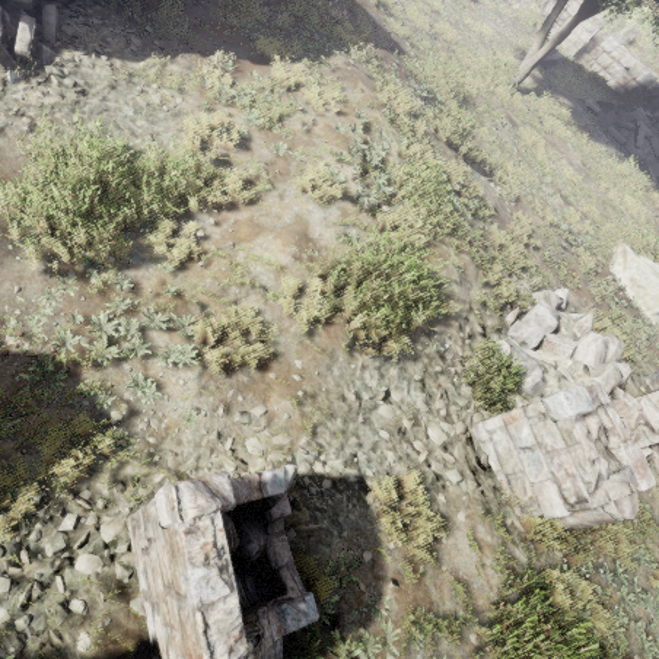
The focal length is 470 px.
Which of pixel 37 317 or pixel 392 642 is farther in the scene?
pixel 37 317

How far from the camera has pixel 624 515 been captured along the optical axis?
566 centimetres

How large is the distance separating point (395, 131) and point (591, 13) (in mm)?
9742

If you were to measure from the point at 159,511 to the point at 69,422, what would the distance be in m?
2.32

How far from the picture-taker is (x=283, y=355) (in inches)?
236

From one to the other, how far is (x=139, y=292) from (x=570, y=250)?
10.6 metres

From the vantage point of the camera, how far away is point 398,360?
6.65 m

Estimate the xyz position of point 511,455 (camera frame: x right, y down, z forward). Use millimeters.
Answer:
(2343, 1659, 6264)

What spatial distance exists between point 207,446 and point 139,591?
5.00 ft

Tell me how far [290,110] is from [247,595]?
7.96m

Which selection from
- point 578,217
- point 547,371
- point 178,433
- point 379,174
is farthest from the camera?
point 578,217

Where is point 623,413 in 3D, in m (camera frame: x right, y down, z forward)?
(4.67, 1.36, 7.84)

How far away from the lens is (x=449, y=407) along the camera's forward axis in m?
6.75

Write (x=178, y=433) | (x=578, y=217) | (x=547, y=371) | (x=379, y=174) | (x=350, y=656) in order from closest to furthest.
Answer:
(x=350, y=656)
(x=178, y=433)
(x=547, y=371)
(x=379, y=174)
(x=578, y=217)

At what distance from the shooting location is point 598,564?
644cm

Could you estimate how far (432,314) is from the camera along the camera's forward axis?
6.87m

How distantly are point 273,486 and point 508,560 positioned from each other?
3.51 m

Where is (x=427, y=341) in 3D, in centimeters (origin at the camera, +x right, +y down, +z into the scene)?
(142, 19, 700)

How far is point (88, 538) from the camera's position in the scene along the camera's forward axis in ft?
13.4

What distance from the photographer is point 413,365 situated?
6.75 meters

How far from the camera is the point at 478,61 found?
53.0ft

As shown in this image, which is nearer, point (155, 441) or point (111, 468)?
point (111, 468)

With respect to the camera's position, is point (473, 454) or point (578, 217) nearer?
point (473, 454)
